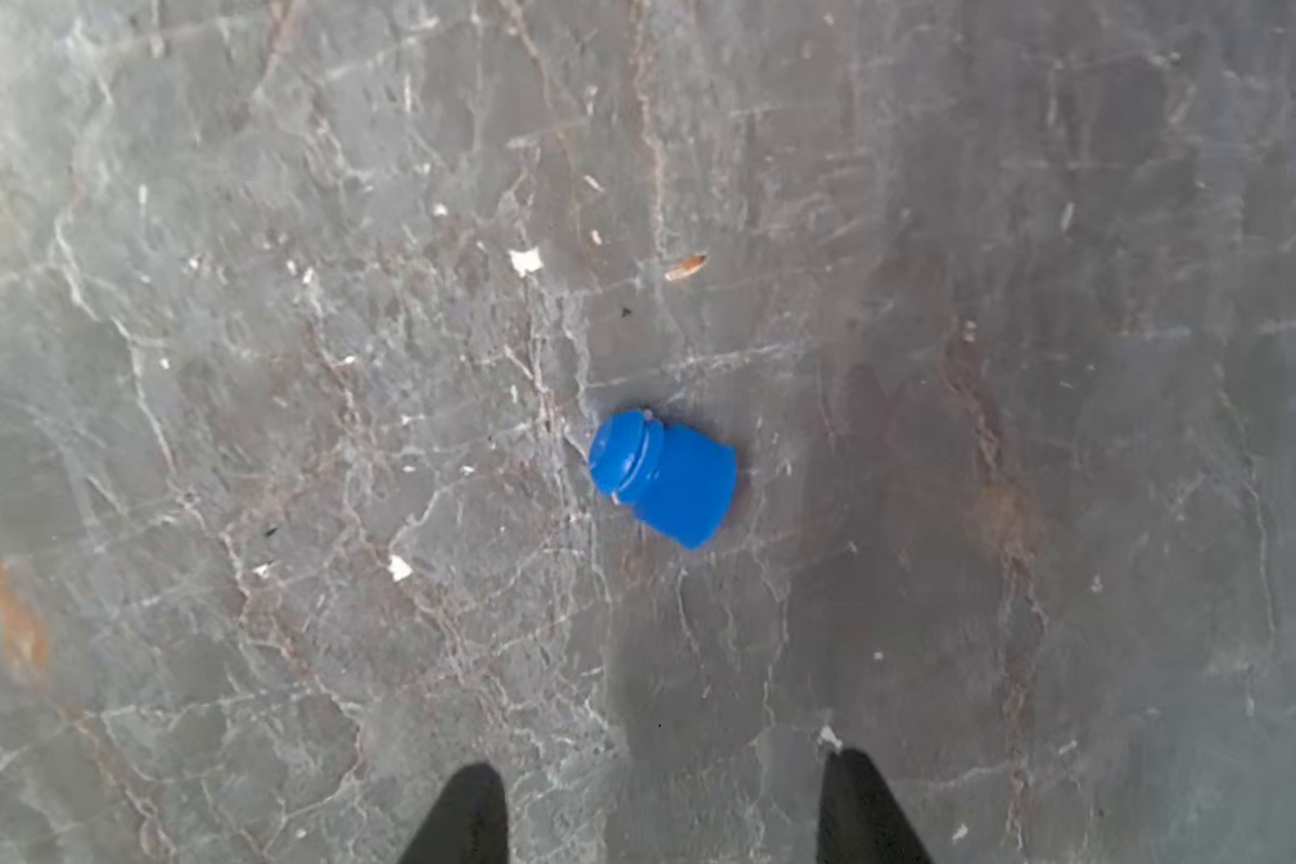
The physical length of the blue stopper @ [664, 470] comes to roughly 0.027 m.
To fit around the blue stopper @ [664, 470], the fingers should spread 0.016 m.
